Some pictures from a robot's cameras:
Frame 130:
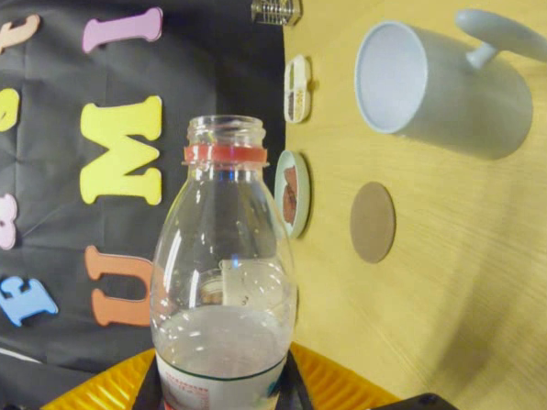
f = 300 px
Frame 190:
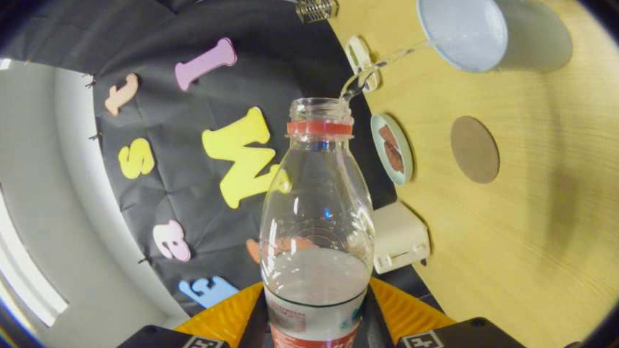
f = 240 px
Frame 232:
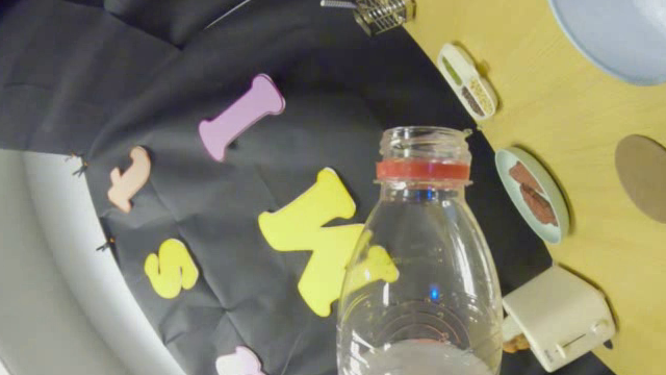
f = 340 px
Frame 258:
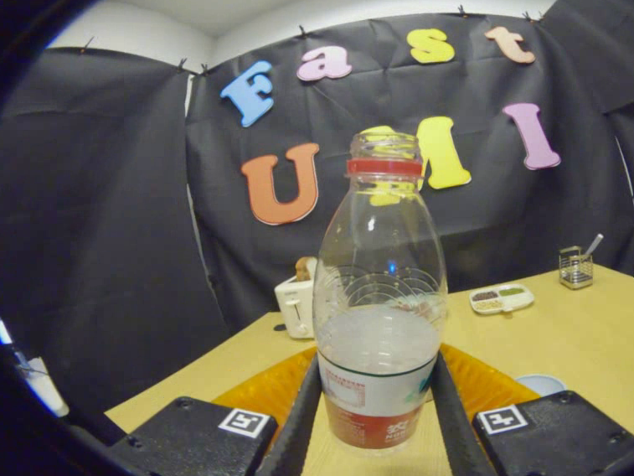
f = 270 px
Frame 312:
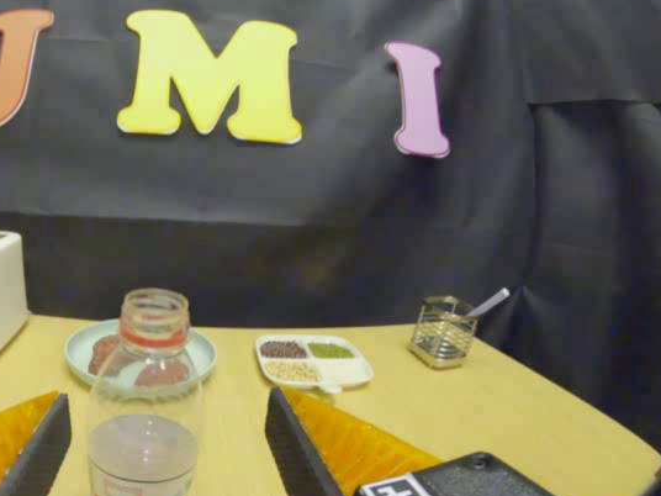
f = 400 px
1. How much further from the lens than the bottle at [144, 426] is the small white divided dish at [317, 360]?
36.5cm
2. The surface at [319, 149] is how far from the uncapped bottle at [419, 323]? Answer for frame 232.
75.9cm
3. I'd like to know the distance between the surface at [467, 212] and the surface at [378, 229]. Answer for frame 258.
76.2cm
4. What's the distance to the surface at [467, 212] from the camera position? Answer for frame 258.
72.9cm
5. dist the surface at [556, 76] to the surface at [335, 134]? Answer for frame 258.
97.4cm
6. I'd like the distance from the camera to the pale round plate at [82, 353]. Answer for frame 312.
38.6cm
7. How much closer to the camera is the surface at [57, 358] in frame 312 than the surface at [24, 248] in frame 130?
36.4cm
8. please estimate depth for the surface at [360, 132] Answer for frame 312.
74.7cm
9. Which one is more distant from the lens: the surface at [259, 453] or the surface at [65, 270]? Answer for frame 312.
the surface at [65, 270]
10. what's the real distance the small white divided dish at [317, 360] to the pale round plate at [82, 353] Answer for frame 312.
28.9cm
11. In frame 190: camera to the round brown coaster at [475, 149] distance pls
25.0cm
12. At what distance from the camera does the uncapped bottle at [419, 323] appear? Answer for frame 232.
8.8cm
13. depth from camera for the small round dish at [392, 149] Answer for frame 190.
51.4cm
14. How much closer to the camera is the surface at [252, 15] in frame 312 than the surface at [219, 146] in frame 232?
29.6cm
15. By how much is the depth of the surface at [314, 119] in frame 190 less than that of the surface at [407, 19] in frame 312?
70.0cm
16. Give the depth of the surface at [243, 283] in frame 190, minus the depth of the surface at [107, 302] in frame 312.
34.1cm
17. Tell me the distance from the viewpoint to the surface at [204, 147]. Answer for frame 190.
82.7cm
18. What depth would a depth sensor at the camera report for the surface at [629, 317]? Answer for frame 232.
31.1cm
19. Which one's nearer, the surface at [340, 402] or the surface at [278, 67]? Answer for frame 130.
the surface at [340, 402]
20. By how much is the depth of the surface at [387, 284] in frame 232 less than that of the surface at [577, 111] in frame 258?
47.4cm
